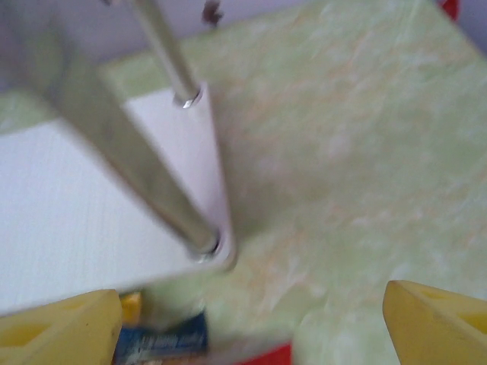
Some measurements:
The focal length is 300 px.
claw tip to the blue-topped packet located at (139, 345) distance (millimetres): 176
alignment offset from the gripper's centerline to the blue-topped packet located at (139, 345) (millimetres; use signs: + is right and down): -82, 133
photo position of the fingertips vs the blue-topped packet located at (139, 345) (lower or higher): higher
